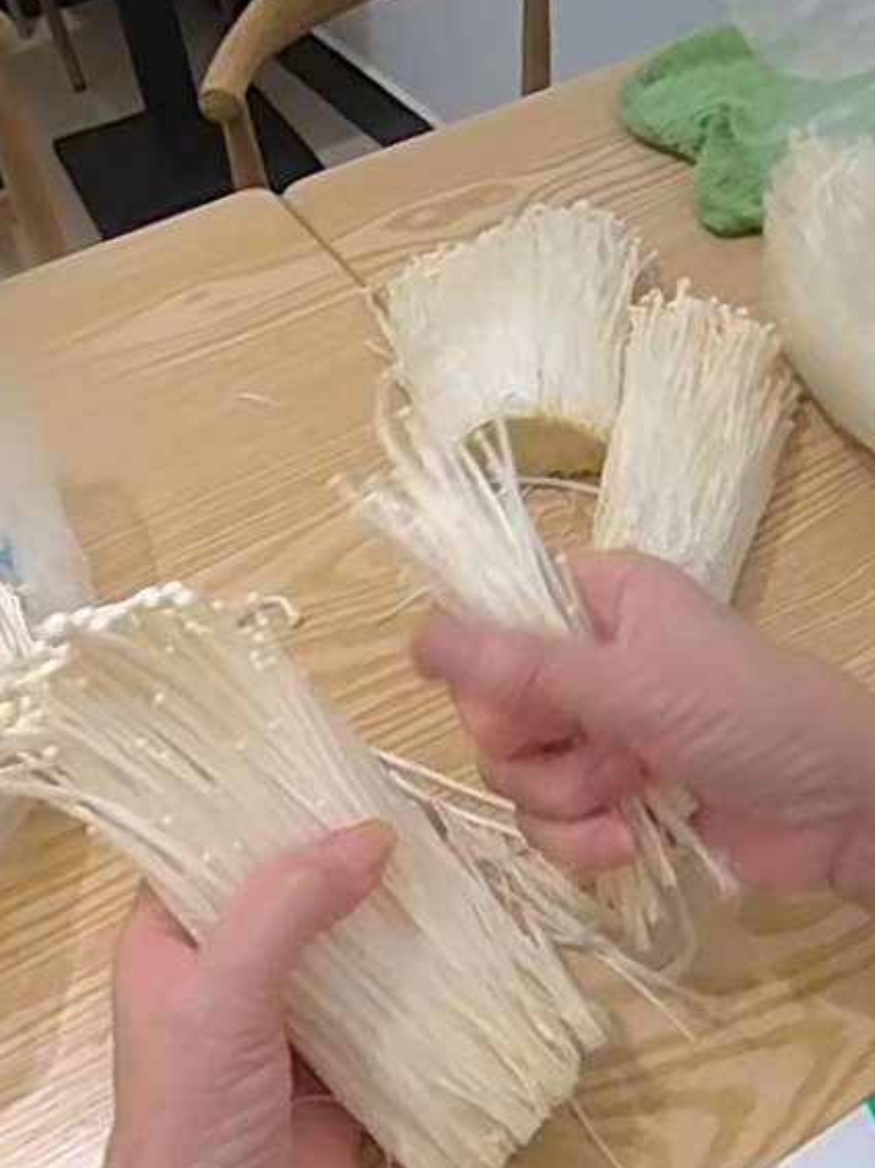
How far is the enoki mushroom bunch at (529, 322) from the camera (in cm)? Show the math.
Endpoints: (540, 203), (540, 476)
Real size ~ 11.8 cm
Size in the image = 476 - 203 = 273 px
Focal length ~ 1180 px
Distance = focal length * real size / size in the image = 1180 * 11.8 / 273 = 51.0 cm
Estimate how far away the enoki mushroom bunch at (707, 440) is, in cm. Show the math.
Endpoints: (725, 302), (656, 558)
Real size ~ 10.2 cm
Size in the image = sqrt((725 - 656)**2 + (558 - 302)**2) = 265 px
Distance = focal length * real size / size in the image = 1180 * 10.2 / 265 = 45.4 cm
